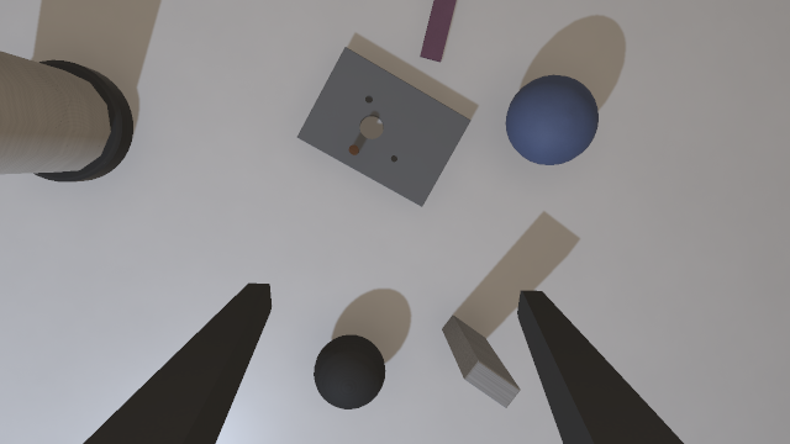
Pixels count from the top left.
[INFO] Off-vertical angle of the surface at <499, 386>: 89 deg
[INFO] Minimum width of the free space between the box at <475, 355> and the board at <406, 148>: 9.8 cm
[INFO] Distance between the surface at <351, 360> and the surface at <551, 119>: 22.6 cm
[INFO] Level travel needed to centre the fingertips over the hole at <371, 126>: 7.6 cm
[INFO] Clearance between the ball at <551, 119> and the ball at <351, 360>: 18.8 cm
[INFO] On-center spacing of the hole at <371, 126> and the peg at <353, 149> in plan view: 2.3 cm
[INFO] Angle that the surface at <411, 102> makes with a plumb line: 90 deg
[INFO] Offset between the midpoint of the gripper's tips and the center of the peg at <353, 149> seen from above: 6.1 cm
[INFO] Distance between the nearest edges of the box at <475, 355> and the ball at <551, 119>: 14.0 cm
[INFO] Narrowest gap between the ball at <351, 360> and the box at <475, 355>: 5.3 cm
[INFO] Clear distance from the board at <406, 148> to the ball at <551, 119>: 2.7 cm
